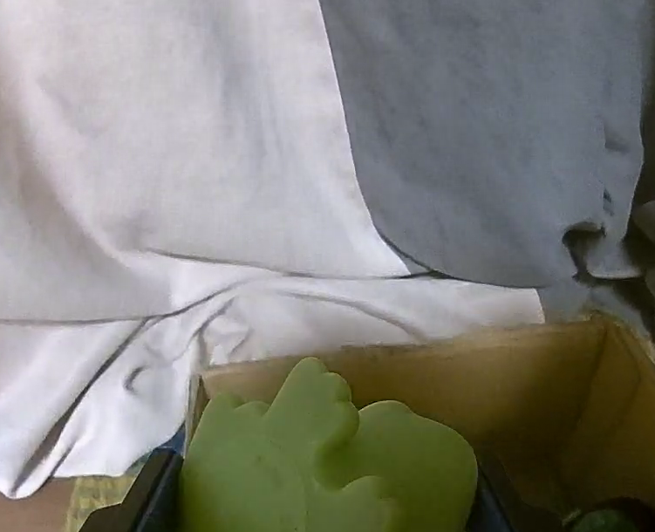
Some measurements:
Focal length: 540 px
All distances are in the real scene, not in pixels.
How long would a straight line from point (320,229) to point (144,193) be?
distance from point (320,229) to point (144,193) is roughly 5.8 inches
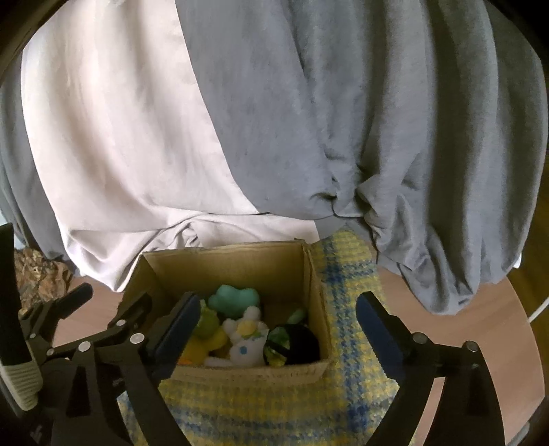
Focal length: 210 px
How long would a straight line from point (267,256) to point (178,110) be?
distance from point (267,256) to point (178,110) is roughly 11.6 inches
